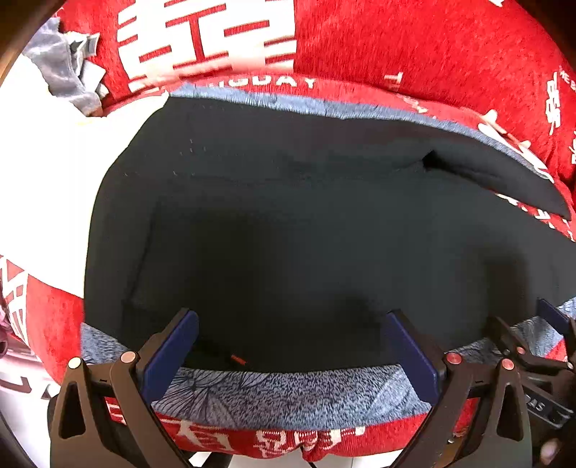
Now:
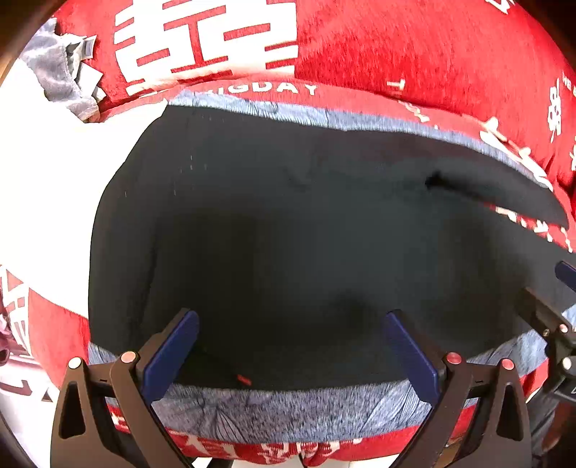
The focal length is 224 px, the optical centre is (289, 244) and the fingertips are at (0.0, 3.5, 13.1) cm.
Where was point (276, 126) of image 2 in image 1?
[274, 115]
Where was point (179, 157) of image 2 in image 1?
[180, 144]
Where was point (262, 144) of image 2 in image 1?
[261, 131]
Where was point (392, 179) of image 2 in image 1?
[390, 163]
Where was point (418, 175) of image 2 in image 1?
[416, 159]
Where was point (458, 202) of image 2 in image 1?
[457, 186]
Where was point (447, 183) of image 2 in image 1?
[445, 167]
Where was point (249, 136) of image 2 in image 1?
[249, 123]
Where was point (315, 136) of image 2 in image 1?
[313, 124]
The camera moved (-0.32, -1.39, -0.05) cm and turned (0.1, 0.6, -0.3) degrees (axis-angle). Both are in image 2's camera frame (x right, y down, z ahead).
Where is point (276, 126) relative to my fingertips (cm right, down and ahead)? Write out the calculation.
Same point in image 1: (274, 115)
Lens distortion: too large to triangulate
Depth ~ 20.6 cm
Right of the camera ~ -1.4 cm
Down from the camera ~ -12.1 cm
From the fingertips = (right, down, depth) - fingertips = (-1.4, -12.1, 20.6) - (0.0, 3.5, 13.1) = (-1.4, -15.6, 7.5) cm
Would closing now pinch that exact spot? no
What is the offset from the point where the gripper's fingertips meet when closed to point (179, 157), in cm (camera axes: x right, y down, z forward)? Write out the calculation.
Same point in image 1: (180, 144)
Lens distortion: too large to triangulate
Depth ~ 17.1 cm
Right of the camera ~ -9.9 cm
Down from the camera ~ -7.7 cm
From the fingertips = (right, down, depth) - fingertips = (-9.9, -7.7, 17.1) - (0.0, 3.5, 13.1) = (-9.9, -11.2, 4.0) cm
Would closing now pinch that exact spot? no
